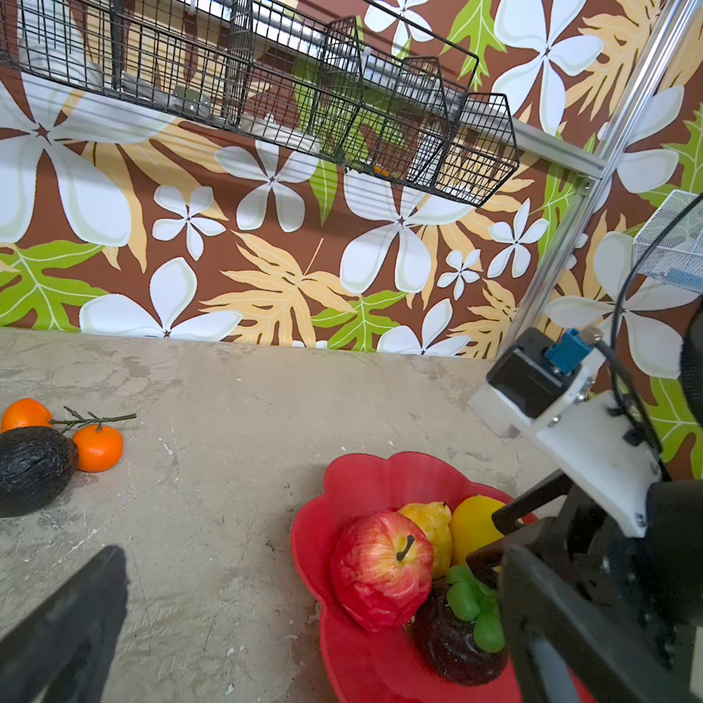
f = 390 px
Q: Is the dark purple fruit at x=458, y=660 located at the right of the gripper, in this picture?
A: Yep
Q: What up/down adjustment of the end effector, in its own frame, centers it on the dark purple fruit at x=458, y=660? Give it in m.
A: down by 0.198
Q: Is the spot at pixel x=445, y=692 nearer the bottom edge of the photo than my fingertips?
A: Yep
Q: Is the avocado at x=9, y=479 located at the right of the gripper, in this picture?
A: Nope
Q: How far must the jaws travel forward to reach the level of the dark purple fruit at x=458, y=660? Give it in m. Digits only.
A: 0.082
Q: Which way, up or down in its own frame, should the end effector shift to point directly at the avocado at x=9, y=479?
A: down
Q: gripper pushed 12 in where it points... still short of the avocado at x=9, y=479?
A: Nope
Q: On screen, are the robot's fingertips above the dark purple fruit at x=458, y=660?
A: Yep
